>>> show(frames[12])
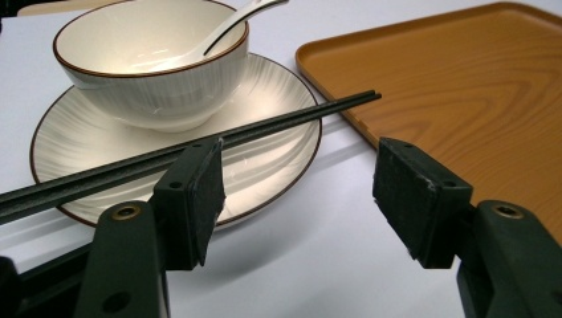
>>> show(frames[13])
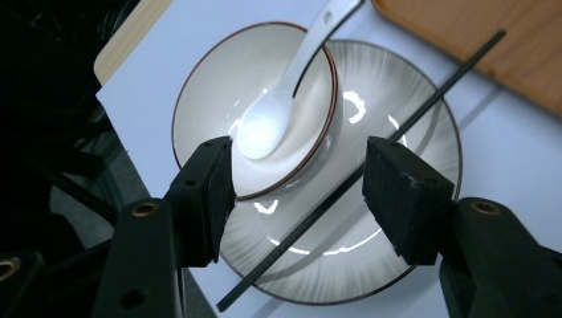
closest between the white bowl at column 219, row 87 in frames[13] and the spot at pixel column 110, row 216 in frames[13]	the white bowl at column 219, row 87 in frames[13]
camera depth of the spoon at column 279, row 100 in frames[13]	20.1 cm
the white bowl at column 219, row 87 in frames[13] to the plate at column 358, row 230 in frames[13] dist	14.1 cm
